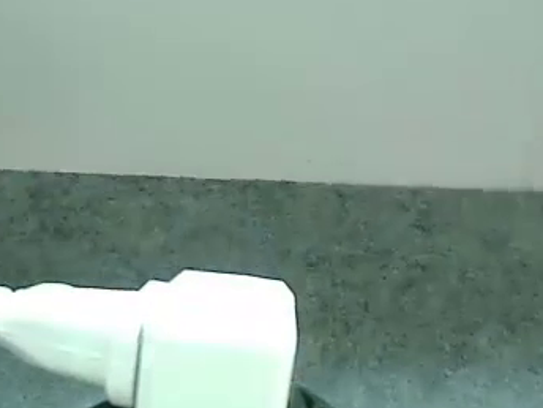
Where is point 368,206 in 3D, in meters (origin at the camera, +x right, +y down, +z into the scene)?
(0.051, 0.001, 0.380)

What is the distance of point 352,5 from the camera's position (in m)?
0.349

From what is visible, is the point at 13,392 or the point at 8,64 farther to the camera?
the point at 8,64

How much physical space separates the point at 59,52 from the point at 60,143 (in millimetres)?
56

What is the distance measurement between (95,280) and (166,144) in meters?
0.094

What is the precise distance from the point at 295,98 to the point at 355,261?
0.092 m

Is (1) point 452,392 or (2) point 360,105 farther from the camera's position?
(2) point 360,105

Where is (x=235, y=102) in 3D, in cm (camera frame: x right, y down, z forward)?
(-1.9, -5.4, 38.2)

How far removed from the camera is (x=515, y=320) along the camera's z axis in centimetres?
34.8

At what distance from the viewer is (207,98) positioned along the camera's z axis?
14.98 inches

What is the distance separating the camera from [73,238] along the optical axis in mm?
355

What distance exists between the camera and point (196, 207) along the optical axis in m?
0.371

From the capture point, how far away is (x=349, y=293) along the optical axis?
1.139 feet

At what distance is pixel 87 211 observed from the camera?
1.197ft

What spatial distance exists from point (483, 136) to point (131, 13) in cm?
19.8

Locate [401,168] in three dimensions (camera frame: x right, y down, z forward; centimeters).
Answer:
(7.4, -2.0, 41.6)

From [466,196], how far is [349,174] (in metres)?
0.066

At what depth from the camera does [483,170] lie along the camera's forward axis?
1.373 feet

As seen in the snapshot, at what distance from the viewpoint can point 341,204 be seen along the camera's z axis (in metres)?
0.378

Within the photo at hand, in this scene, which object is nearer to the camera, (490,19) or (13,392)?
(13,392)

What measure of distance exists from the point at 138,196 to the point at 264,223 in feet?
0.224
